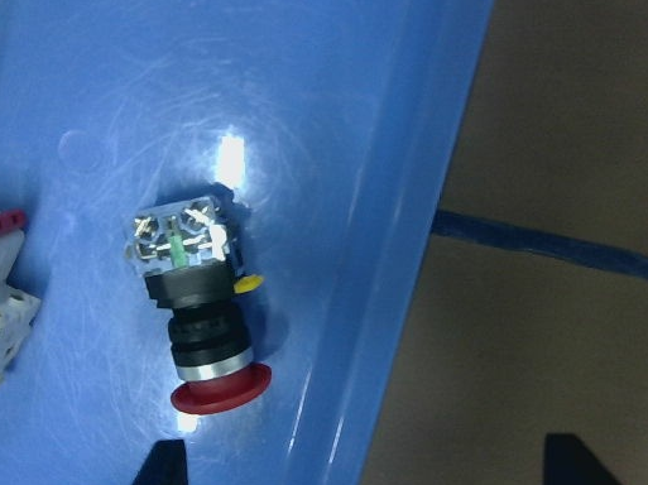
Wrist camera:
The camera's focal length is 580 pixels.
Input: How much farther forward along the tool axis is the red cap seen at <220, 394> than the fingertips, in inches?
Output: 1.6
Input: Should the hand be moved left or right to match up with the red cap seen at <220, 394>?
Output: left
